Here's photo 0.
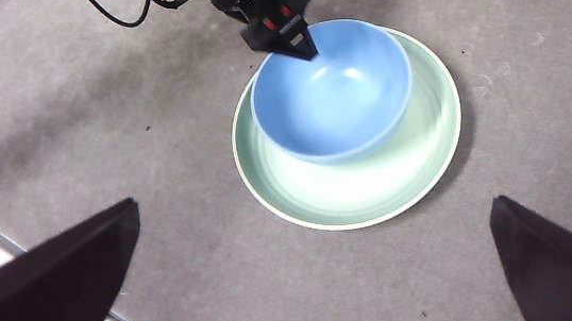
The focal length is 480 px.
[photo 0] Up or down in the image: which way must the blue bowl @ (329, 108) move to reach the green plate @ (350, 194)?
down

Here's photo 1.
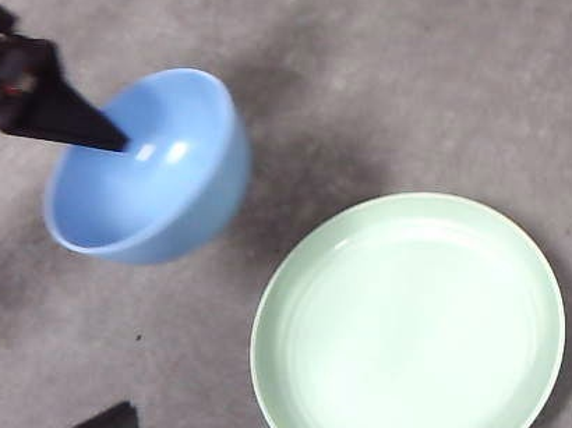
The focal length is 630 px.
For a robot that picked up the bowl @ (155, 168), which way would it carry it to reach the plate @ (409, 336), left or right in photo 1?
right

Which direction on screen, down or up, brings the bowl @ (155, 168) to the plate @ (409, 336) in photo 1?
down

